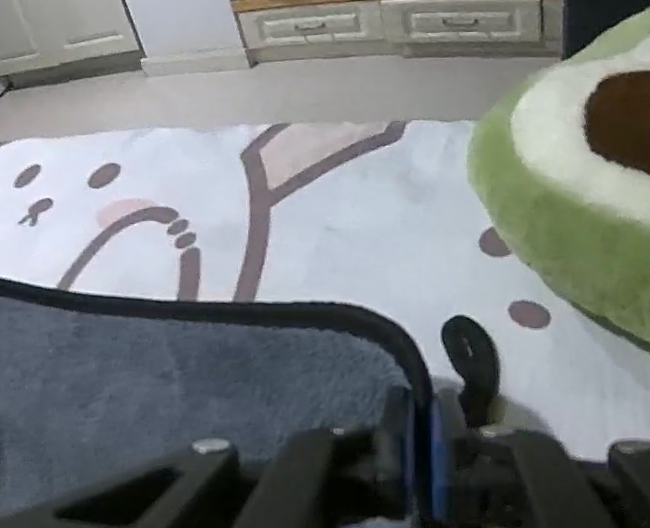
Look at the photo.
- Relative to the camera, is the spot at (361, 414) farther off than the towel at (157, 370)?
- no
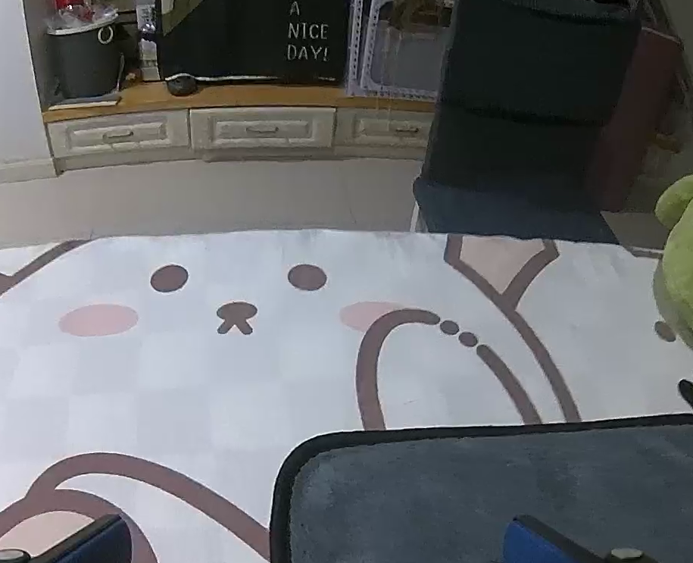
- Relative to the camera, is the dark blue-grey towel at (515, 486) farther off than the dark chair at (532, 101)?
- no
